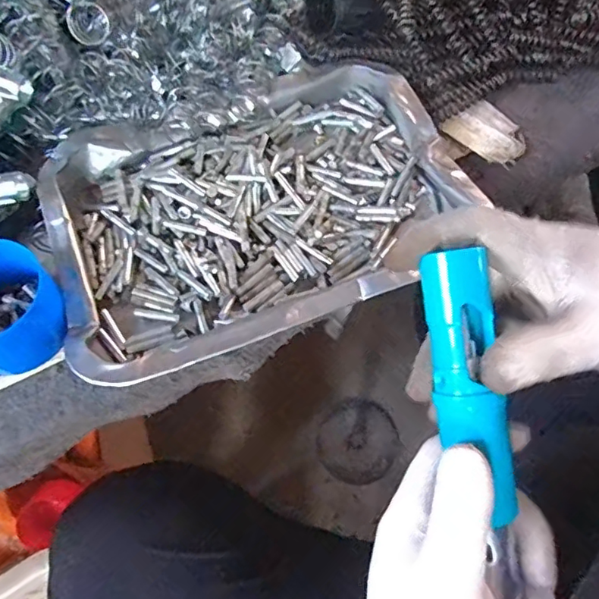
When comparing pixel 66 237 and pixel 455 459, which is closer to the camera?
pixel 455 459

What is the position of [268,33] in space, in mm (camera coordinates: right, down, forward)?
(-22, -194, 390)

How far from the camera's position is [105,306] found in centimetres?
32.2

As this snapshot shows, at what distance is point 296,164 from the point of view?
0.365m

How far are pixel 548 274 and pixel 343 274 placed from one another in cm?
12.4

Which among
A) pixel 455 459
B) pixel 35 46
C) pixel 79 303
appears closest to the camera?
pixel 455 459

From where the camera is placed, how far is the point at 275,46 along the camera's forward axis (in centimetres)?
39.2

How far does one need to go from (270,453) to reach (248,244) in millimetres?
635

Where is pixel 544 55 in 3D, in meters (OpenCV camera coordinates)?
(0.181, -0.180, 0.395)

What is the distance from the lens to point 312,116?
38.2cm

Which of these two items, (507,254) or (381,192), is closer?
(507,254)

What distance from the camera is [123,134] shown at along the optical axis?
0.367 meters

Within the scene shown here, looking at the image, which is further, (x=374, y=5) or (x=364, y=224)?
(x=374, y=5)

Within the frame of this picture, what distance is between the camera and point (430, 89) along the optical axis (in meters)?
0.396

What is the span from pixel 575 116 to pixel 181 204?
284 millimetres

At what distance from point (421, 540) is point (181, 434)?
0.675 meters

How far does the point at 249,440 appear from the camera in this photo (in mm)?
894

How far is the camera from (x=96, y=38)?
38.2cm

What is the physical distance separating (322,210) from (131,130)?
14.4 cm

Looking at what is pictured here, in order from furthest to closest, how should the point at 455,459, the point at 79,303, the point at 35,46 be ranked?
the point at 35,46
the point at 79,303
the point at 455,459

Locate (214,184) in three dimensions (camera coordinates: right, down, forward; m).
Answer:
(-0.055, -0.075, 0.351)

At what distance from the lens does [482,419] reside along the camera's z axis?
0.741ft

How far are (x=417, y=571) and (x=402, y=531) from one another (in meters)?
0.017
